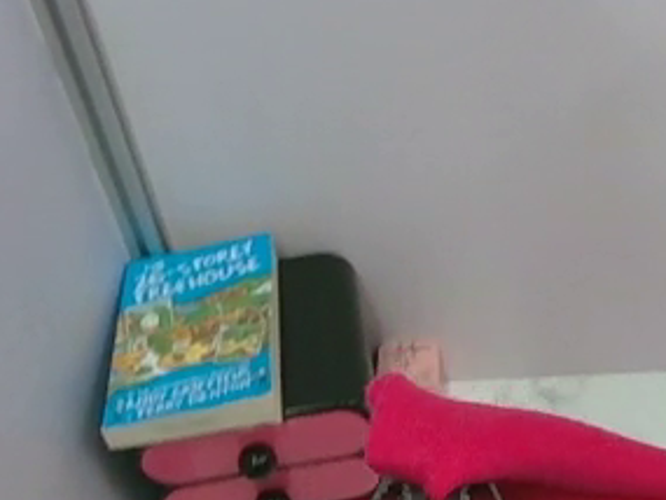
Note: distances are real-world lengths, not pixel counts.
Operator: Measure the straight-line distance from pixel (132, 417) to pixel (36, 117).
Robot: about 22.3 cm
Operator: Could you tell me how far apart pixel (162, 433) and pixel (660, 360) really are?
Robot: about 51.0 cm
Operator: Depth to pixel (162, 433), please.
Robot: about 68.7 cm
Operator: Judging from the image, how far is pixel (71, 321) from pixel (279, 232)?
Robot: about 21.4 cm
